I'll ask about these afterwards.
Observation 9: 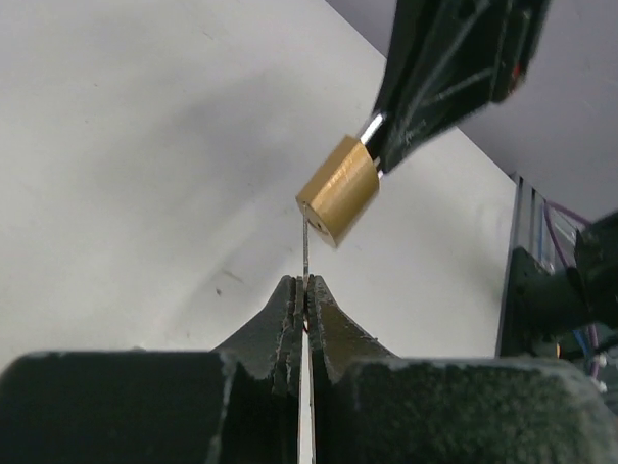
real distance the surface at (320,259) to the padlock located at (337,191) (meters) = 0.150
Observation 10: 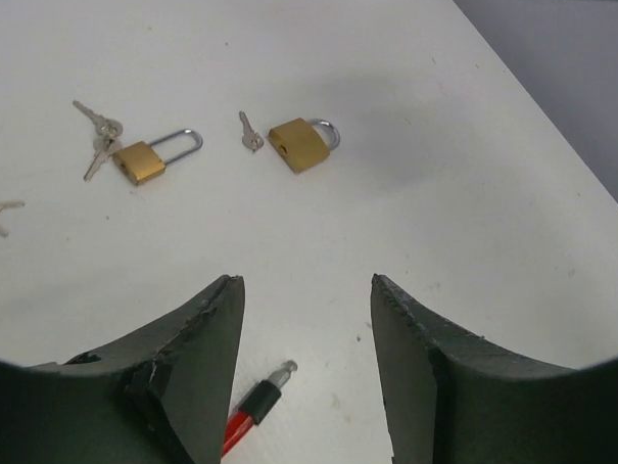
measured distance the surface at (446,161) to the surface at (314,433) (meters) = 0.333
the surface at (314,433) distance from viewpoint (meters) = 0.273
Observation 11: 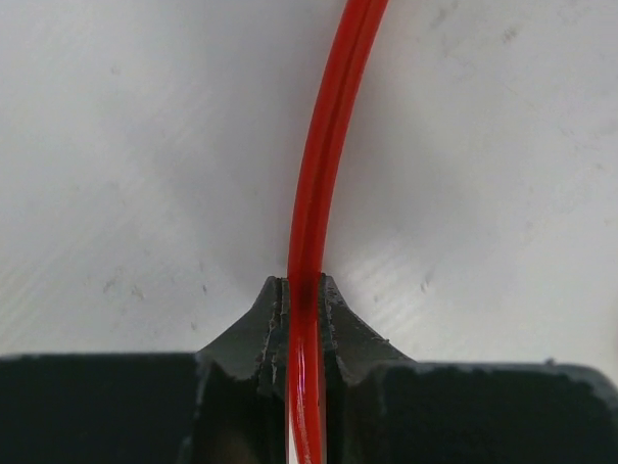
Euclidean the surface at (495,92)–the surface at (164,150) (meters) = 0.123
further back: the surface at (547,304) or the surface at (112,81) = surface at (547,304)
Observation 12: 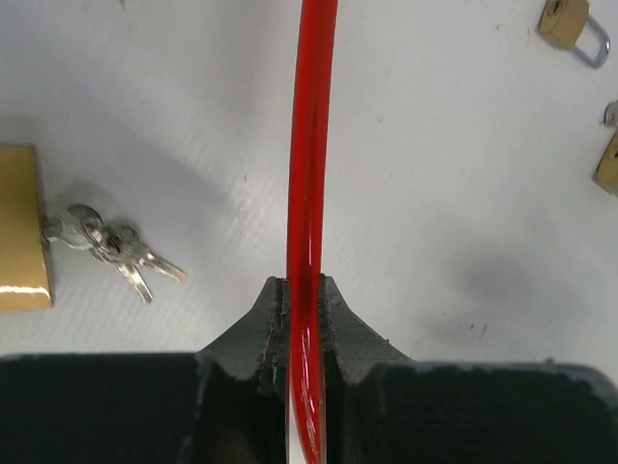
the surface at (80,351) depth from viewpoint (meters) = 0.189
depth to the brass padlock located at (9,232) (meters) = 0.150
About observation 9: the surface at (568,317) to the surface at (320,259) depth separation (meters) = 0.079
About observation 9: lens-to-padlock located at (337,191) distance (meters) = 0.177
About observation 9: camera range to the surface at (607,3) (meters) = 0.518
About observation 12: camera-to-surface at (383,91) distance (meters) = 0.221
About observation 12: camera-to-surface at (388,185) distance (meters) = 0.240
